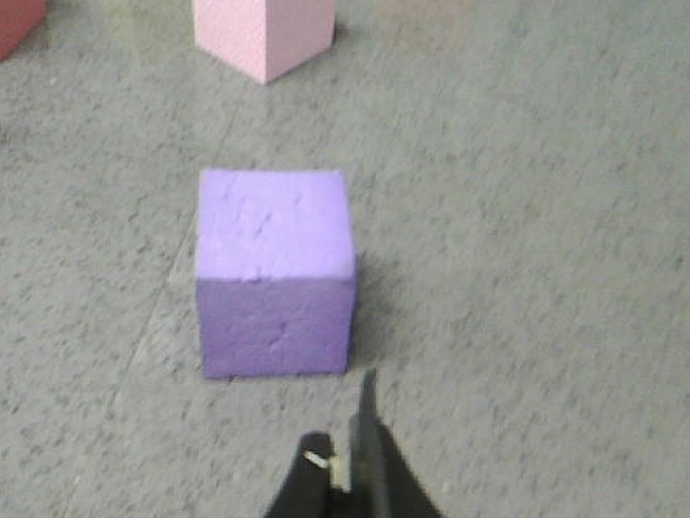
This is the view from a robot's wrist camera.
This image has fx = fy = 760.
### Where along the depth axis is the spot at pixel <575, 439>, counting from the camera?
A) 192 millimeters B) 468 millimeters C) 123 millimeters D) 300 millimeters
D) 300 millimeters

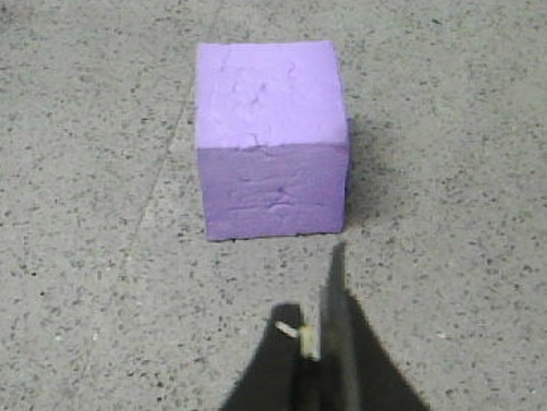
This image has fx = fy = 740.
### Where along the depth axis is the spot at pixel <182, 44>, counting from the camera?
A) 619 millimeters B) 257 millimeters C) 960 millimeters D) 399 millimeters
D) 399 millimeters

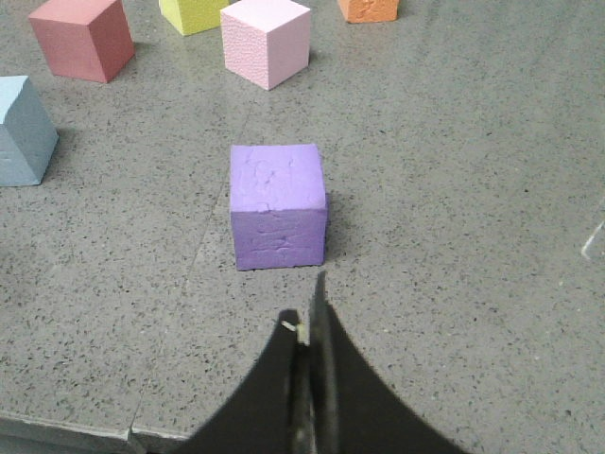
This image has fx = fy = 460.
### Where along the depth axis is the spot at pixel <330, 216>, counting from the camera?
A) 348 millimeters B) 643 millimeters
A) 348 millimeters

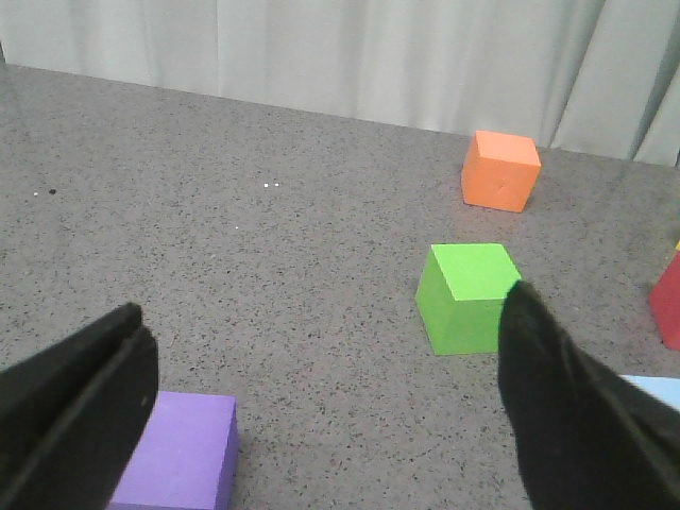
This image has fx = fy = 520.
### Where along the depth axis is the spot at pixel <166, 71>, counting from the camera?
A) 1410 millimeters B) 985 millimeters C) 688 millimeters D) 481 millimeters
C) 688 millimeters

